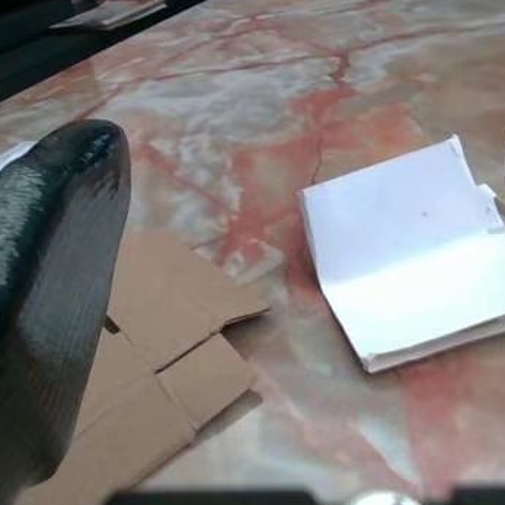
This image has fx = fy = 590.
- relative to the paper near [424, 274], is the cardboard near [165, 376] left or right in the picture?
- left
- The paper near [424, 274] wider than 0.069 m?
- yep
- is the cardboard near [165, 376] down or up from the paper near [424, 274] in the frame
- down
